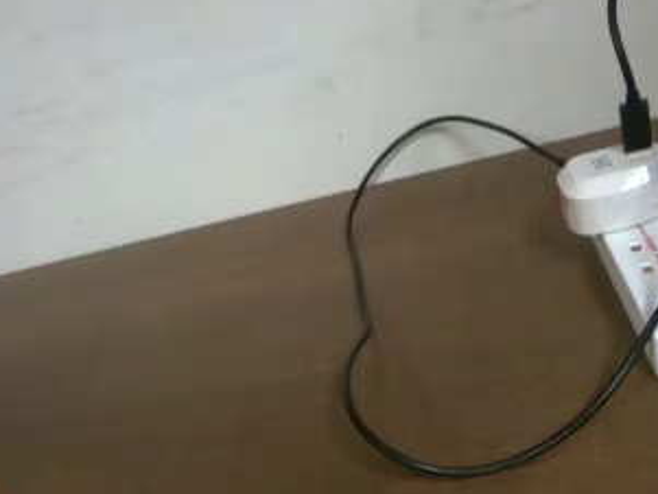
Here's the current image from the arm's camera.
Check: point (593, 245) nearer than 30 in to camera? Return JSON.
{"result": true}
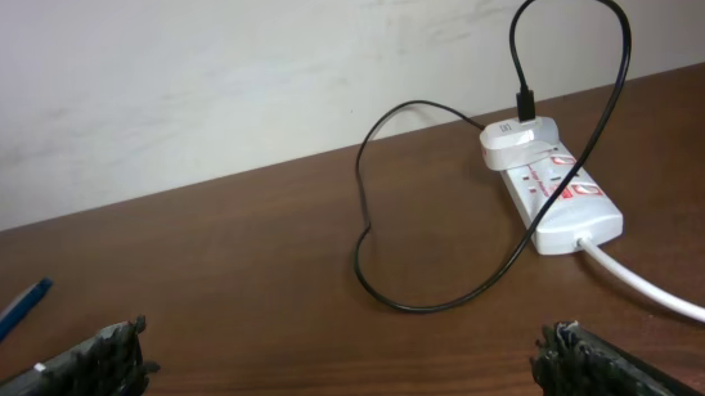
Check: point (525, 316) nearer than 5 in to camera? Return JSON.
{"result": false}
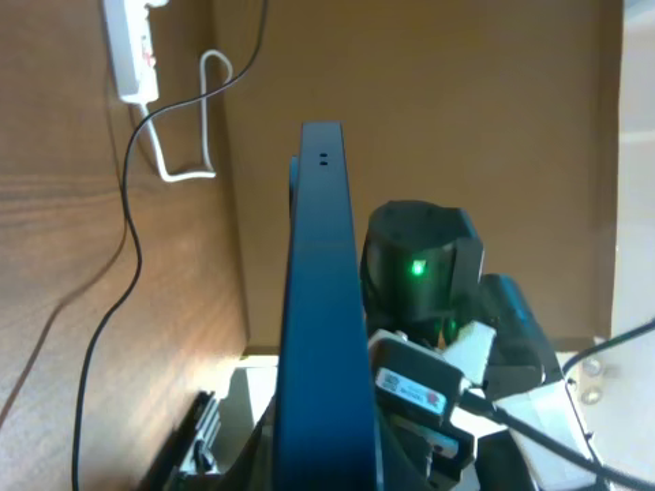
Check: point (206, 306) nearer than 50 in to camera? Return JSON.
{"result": true}
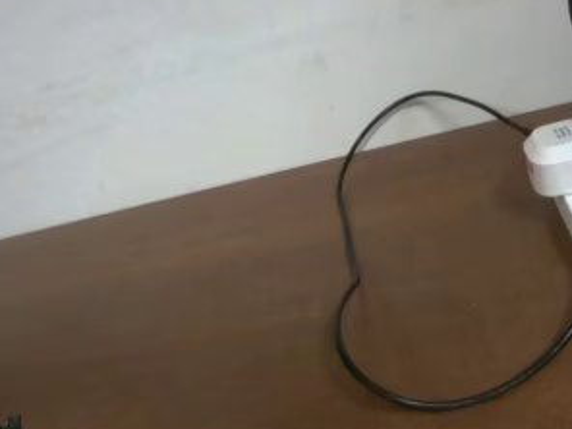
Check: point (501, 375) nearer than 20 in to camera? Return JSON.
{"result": true}
